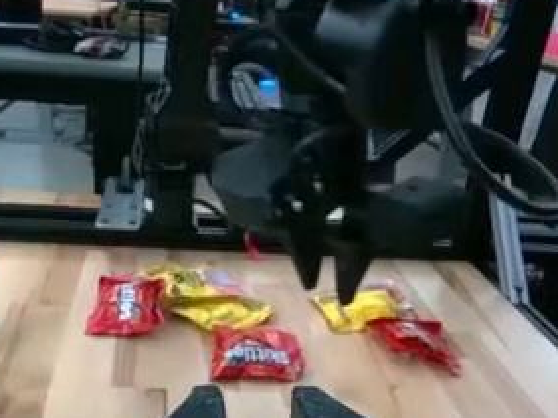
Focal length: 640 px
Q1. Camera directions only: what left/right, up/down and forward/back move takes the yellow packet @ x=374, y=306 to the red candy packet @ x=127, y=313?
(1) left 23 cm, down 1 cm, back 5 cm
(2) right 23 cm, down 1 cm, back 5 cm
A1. 1

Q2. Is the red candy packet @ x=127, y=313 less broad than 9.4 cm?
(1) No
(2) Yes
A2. 2

